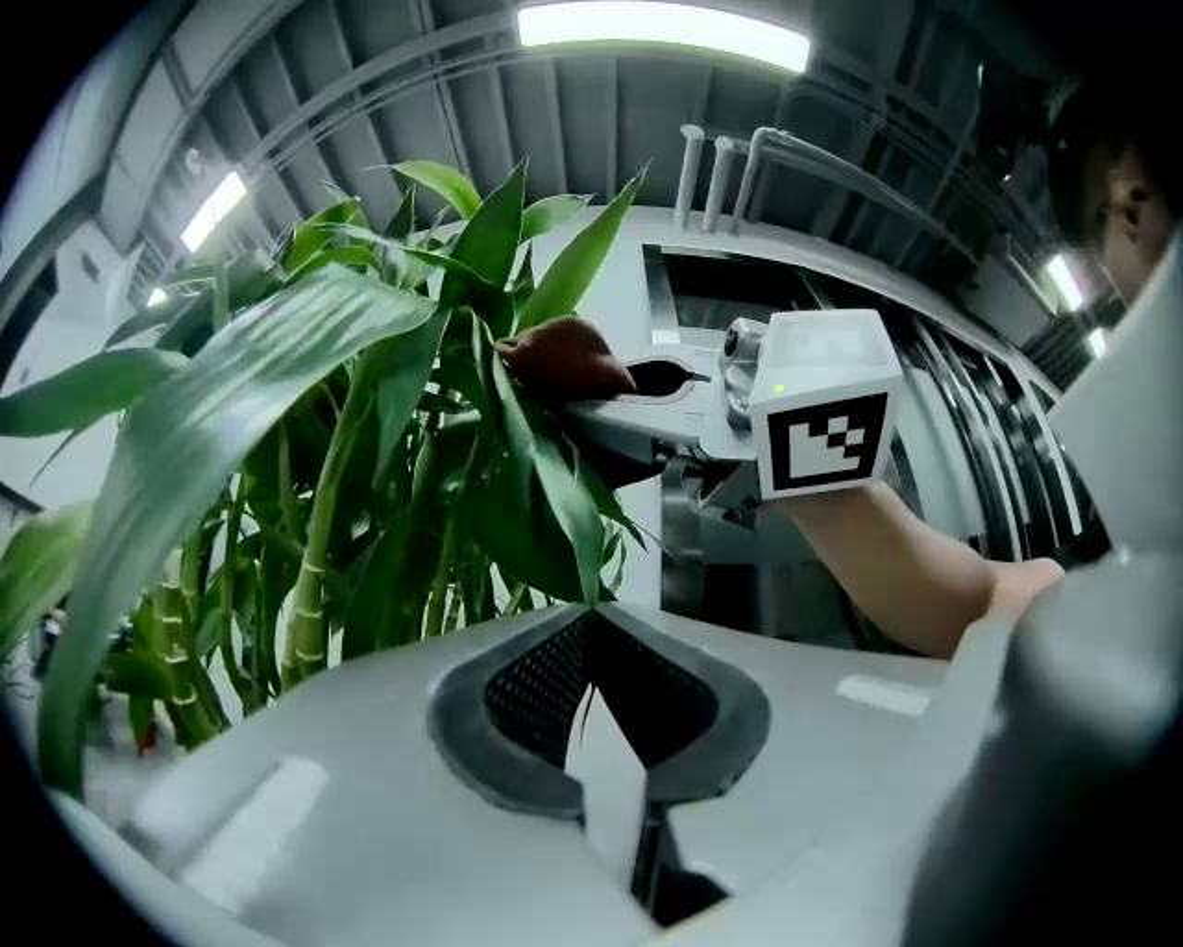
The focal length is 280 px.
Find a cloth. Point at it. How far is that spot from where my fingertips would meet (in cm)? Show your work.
Where the fingertips would meet: pixel (609, 596), depth ≈ 11.0 cm
Cloth: pixel (564, 352), depth ≈ 15.6 cm
Ahead = object depth - fingertip depth = 15.6 - 11.0 = 4.6 cm
Right of the fingertips ≈ -2.3 cm
Down from the fingertips ≈ -12.1 cm
Straight-line distance = sqrt(ahead^2 + right^2 + down^2) = sqrt(4.6^2 + (-2.3)^2 + (-12.1)^2) = 13.1 cm
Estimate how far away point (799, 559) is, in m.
0.579
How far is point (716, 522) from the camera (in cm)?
62.7
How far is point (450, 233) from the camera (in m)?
1.305
